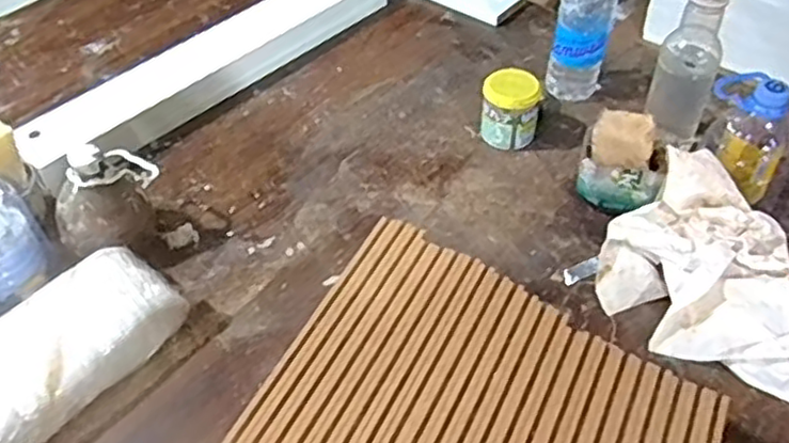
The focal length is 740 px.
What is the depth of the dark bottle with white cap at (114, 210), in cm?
74.9
